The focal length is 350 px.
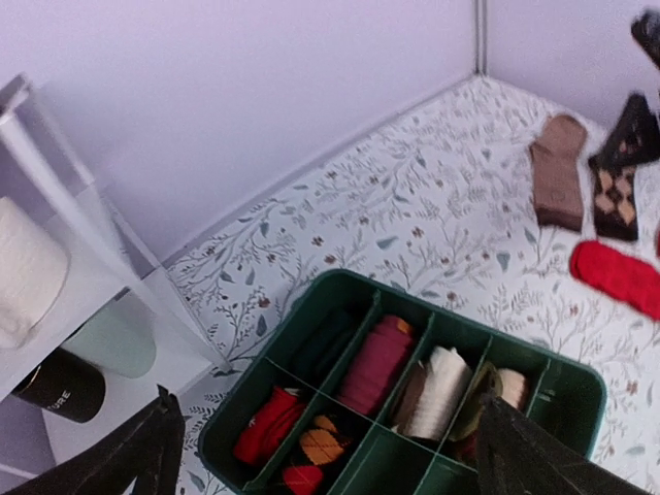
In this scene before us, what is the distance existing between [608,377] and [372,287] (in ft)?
0.982

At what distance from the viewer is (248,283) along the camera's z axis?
48.5 cm

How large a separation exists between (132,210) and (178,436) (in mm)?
478

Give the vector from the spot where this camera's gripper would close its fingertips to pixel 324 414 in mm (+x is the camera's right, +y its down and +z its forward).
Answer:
(-3, 107, 207)

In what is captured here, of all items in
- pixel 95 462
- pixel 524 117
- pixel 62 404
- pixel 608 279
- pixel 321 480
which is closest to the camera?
pixel 95 462

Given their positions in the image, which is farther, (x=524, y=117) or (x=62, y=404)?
(x=524, y=117)

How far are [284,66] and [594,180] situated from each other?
546 mm

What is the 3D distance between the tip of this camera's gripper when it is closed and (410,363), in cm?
22.6

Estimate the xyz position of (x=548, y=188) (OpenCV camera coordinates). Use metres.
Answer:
(0.346, -0.085, 0.471)

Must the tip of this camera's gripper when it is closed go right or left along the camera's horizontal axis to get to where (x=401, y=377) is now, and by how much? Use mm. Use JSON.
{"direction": "right", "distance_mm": 66}

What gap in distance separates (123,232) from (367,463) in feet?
1.479

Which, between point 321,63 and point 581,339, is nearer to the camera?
point 581,339

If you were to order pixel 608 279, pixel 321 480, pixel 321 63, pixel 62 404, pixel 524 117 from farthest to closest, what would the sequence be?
pixel 524 117 > pixel 321 63 > pixel 608 279 > pixel 62 404 > pixel 321 480

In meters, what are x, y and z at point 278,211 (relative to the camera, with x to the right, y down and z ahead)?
(-0.077, -0.050, 0.565)

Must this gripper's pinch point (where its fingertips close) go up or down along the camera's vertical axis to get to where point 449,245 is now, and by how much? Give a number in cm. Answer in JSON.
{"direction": "up", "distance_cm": 4.8}

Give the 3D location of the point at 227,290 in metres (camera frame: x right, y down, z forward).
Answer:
(-0.141, 0.068, 0.485)

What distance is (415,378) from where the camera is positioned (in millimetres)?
301

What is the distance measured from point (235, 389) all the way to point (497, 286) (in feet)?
1.062

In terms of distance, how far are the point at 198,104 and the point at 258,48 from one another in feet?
0.401

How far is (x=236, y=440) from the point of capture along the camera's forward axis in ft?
1.014

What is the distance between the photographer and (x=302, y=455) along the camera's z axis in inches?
10.72

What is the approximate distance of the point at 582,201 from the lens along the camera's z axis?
0.440 meters

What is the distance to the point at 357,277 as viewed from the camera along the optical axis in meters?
0.355

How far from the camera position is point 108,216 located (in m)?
0.319

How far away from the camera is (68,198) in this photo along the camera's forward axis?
0.618 feet

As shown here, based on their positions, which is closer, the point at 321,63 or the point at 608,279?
the point at 608,279

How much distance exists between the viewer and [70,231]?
0.306 meters
